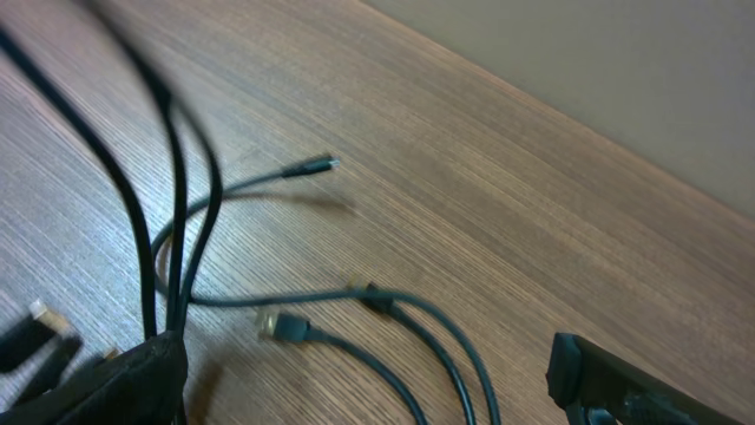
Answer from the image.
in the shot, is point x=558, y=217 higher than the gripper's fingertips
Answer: yes
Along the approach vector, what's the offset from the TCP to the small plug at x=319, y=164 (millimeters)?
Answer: 226 mm
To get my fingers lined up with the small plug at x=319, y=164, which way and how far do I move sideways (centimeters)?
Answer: left 4.6 cm
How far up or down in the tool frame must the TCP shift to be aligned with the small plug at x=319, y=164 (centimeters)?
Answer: down 2.3 cm
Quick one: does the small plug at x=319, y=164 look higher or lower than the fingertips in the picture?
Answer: higher
